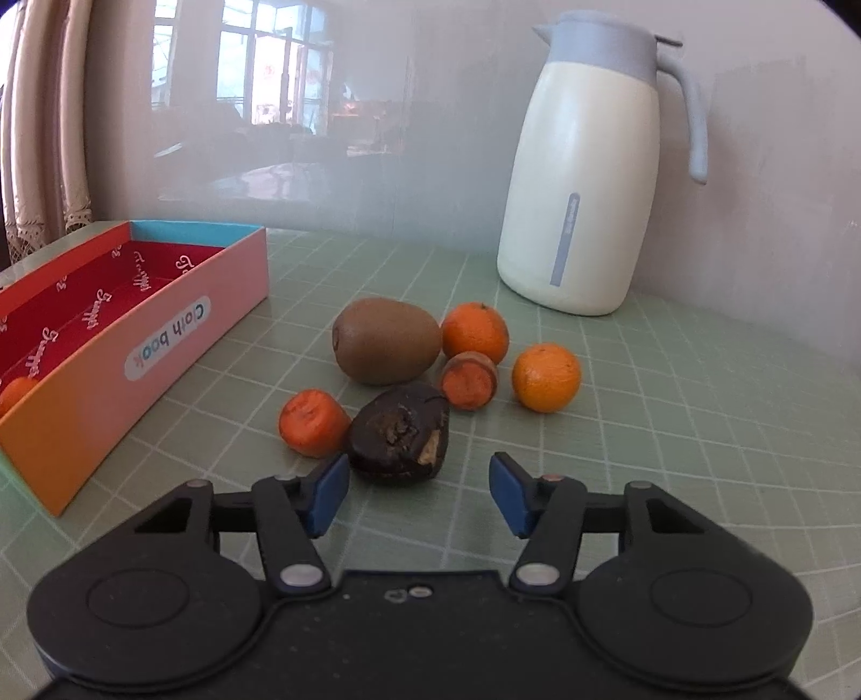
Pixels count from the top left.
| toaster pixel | Not in view. |
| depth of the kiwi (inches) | 8.2 |
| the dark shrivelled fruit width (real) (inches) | 1.7 |
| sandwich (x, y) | Sandwich not visible. |
